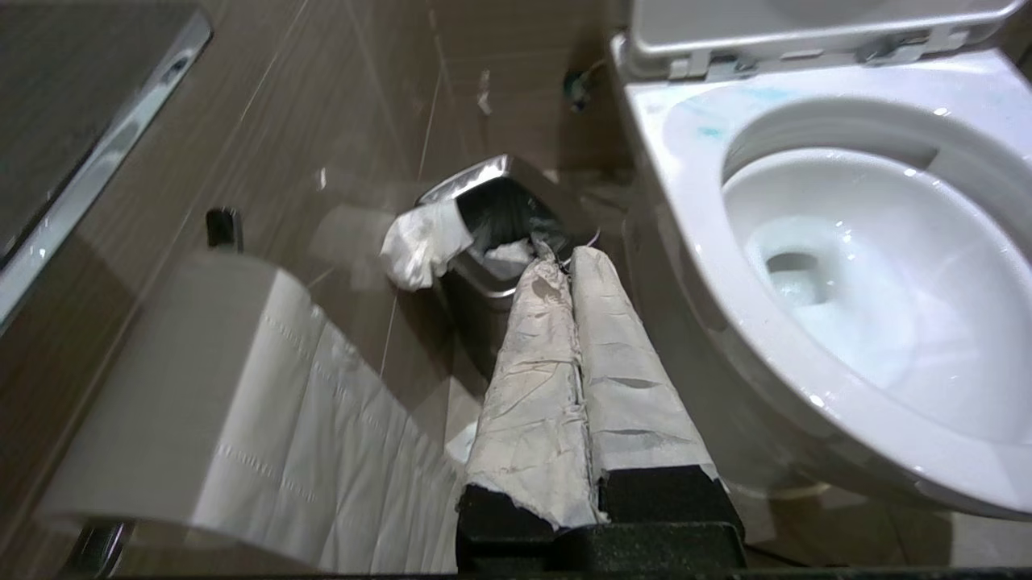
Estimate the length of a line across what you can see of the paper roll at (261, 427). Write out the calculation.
Actual span ≈ 10.5 cm
Opposite edges: (245, 542), (285, 273)
Apparent span = sqrt((285 - 245)^2 + (542 - 273)^2) = 272 px
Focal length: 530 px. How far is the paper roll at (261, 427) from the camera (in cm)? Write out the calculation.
Distance from the camera = focal length * actual span / apparent span = 530 * 10.5 / 272 = 20.5 cm
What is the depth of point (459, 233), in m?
0.622
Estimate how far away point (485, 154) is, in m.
1.134
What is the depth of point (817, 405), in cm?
35.8
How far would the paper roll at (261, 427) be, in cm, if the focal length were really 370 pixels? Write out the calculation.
Distance from the camera = focal length * actual span / apparent span = 370 * 10.5 / 272 = 14.3 cm
